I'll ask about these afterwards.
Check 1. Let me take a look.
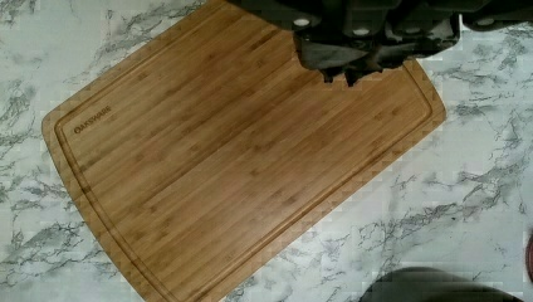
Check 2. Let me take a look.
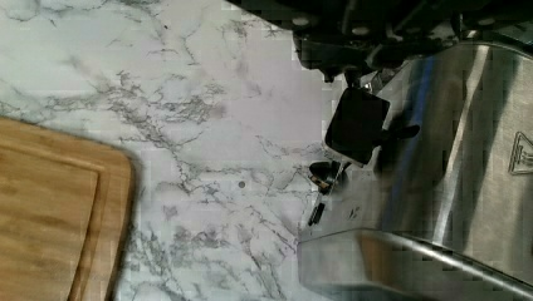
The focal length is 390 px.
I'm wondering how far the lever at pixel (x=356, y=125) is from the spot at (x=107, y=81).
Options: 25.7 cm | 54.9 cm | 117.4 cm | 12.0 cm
25.7 cm
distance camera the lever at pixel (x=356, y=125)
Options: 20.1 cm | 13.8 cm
20.1 cm
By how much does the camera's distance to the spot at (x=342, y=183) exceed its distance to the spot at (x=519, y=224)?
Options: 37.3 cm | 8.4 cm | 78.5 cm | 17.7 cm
8.4 cm
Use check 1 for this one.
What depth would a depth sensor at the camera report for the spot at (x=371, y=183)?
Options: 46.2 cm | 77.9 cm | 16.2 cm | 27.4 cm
46.2 cm
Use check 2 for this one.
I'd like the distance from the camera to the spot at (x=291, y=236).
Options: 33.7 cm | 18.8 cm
33.7 cm
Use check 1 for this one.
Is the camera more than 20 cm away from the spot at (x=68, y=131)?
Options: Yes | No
Yes
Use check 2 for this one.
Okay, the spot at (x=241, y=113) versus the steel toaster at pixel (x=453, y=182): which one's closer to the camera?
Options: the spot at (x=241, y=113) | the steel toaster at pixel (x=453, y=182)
the steel toaster at pixel (x=453, y=182)
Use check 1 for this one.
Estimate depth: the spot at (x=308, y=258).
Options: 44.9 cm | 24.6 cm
44.9 cm
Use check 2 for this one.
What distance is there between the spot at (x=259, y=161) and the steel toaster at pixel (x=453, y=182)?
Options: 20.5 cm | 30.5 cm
20.5 cm
